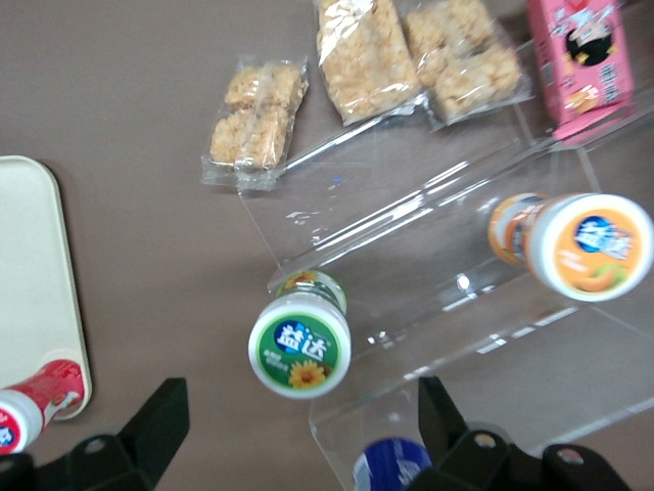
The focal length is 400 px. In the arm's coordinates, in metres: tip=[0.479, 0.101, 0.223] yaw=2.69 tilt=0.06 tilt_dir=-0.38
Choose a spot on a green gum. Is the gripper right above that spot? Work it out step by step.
Green gum: at (299, 356)
Where the gripper would land: (319, 334)
Offset right in the picture ≈ -0.011 m
Offset up in the picture ≈ -0.012 m
Picture right, in the arm's axes = (cos(yaw), sin(yaw)) = (cos(2.69), sin(2.69)) = (-0.900, 0.436)
Picture up, in the arm's axes = (-sin(yaw), cos(yaw)) = (-0.436, -0.900)
Move = offset right * picture right + offset up * picture up = -0.011 * (-0.900, 0.436) + (-0.012) * (-0.436, -0.900) = (0.015, 0.006) m
Goal = tip + move = (0.479, 0.101) + (0.015, 0.006) = (0.494, 0.107) m
Distance to move = sqrt(0.015^2 + 0.006^2) = 0.016 m
Lined up (within 0.02 m)? 0.016 < 0.02, so yes
